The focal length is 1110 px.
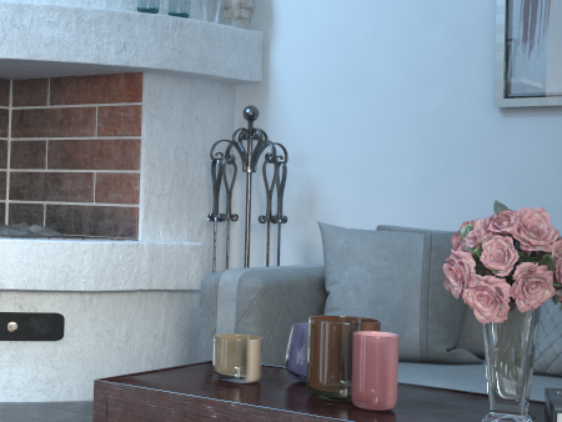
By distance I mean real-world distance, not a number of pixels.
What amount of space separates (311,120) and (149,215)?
82 centimetres

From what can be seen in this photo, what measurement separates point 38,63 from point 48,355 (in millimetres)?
1190

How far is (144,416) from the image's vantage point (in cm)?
196

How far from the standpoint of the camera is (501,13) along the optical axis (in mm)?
4386

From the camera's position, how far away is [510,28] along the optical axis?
14.4 ft

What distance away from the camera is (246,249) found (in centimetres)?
463

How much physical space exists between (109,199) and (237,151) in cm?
60

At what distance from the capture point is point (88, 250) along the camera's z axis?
173 inches

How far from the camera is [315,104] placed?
485 cm

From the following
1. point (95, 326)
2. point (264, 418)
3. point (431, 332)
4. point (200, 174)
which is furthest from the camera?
point (200, 174)

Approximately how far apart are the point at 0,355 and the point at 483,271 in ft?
9.84

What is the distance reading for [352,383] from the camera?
1.87 m

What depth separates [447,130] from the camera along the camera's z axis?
4535 mm

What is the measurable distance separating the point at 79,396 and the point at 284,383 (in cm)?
260

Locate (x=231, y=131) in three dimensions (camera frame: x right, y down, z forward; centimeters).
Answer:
(-22, -36, 504)

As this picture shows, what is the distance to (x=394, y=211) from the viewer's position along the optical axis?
4.65 metres

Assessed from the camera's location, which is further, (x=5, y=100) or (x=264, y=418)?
(x=5, y=100)

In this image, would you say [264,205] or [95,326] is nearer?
[95,326]

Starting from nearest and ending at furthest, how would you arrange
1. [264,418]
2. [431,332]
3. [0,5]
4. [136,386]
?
[264,418] < [136,386] < [431,332] < [0,5]

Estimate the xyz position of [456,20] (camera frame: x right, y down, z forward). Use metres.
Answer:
(0.69, -0.76, 4.52)

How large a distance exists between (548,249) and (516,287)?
0.08 m

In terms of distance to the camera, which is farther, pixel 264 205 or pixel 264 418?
pixel 264 205

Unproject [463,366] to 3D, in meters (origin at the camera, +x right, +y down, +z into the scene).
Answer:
(0.56, 0.48, 3.52)
